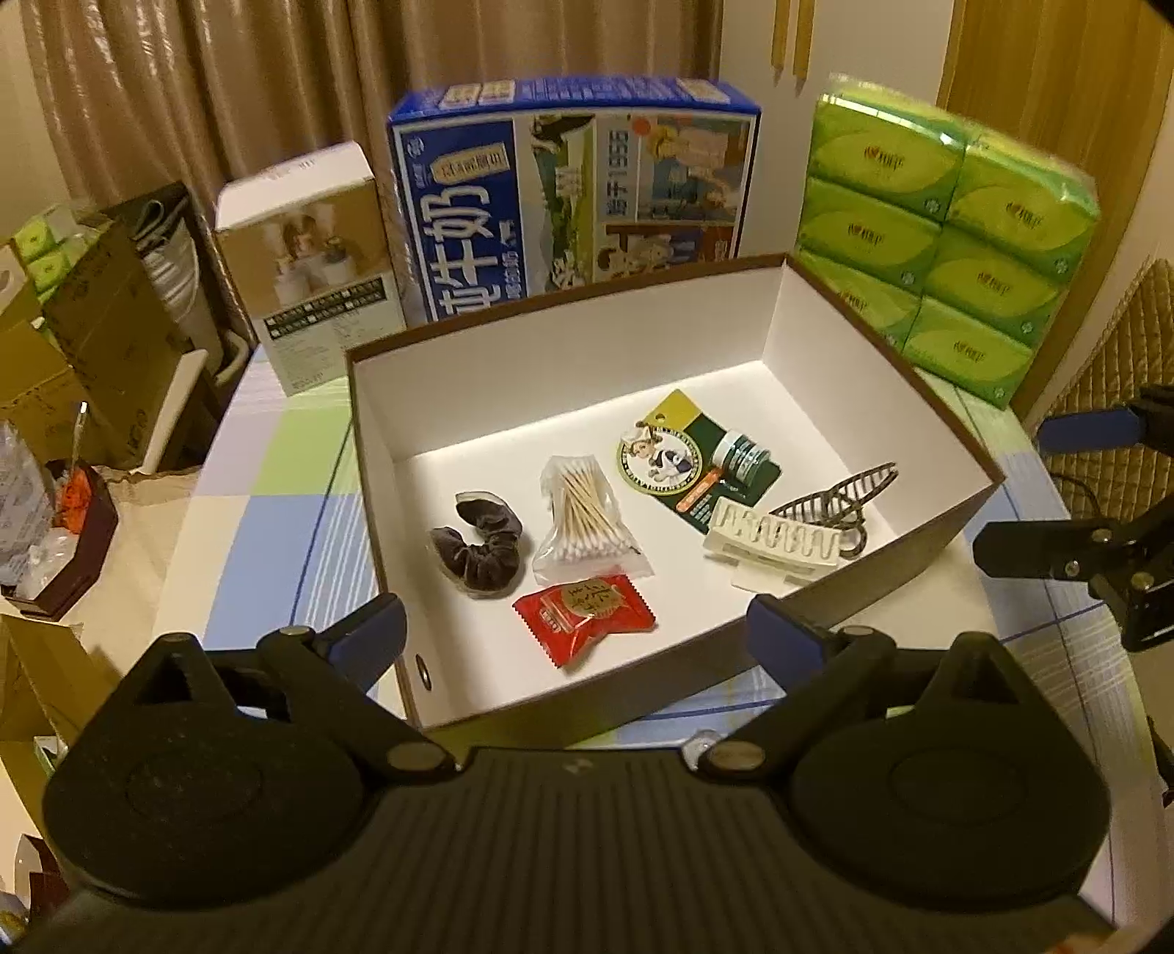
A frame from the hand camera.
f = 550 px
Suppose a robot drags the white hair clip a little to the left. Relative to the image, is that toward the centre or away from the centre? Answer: toward the centre
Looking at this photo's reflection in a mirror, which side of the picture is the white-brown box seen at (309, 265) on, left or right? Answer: right
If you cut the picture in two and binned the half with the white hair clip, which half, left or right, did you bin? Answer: right
